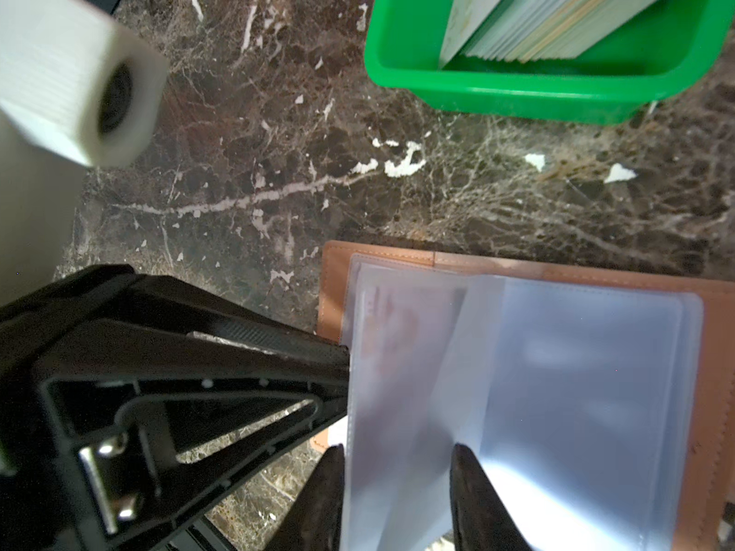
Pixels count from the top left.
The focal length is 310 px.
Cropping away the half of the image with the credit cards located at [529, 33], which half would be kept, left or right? Left.
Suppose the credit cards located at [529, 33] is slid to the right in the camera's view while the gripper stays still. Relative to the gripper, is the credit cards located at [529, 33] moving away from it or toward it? Away from it.
